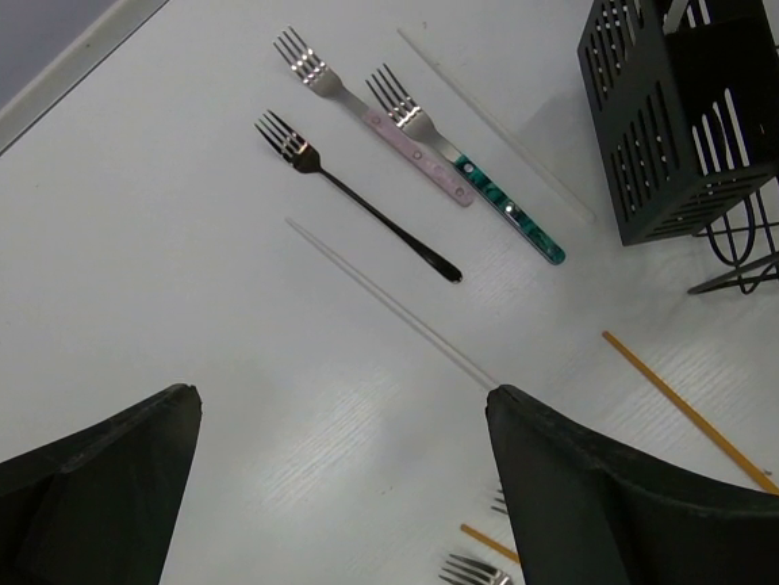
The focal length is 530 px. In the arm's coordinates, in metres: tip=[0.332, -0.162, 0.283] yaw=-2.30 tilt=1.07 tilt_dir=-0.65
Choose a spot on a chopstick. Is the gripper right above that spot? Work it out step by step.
Chopstick: pixel (707, 429)
Going straight down, the gripper lands at: (404, 413)
Error right in the picture ≈ 0.219 m
Error up in the picture ≈ -0.014 m
Picture right, in the arm's axes = (cos(yaw), sin(yaw)) = (cos(-2.30), sin(-2.30)) = (-0.666, -0.746)
Picture up, in the arm's axes = (-sin(yaw), cos(yaw)) = (0.746, -0.666)
Move = error right × picture right + error up × picture up = 0.219 × (-0.666, -0.746) + (-0.014) × (0.746, -0.666) = (-0.156, -0.154) m
New position = tip + move = (0.332, -0.162) + (-0.156, -0.154) = (0.176, -0.316) m
Length of the move = √((-0.156)² + (-0.154)²) = 0.219 m
Lined up (within 0.02 m)? 0.219 ≥ 0.02, so no
